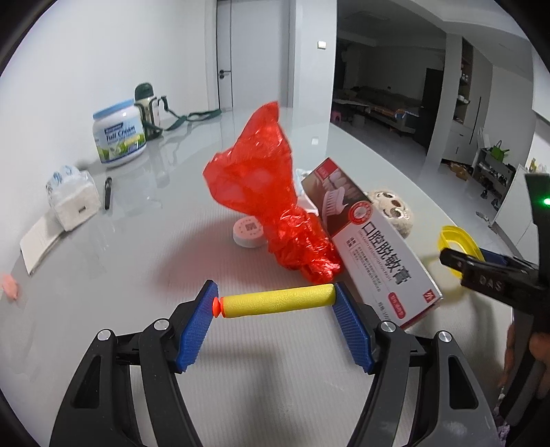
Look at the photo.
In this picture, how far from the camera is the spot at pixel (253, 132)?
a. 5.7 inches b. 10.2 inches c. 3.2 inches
a

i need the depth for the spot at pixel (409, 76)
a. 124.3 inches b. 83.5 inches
a

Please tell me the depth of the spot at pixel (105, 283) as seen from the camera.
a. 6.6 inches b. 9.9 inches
a

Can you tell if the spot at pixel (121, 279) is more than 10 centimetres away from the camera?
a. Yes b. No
a

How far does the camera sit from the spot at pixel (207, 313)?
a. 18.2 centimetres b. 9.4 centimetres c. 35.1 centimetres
b

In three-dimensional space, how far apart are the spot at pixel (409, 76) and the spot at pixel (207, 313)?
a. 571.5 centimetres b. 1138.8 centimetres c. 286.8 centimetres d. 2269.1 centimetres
a

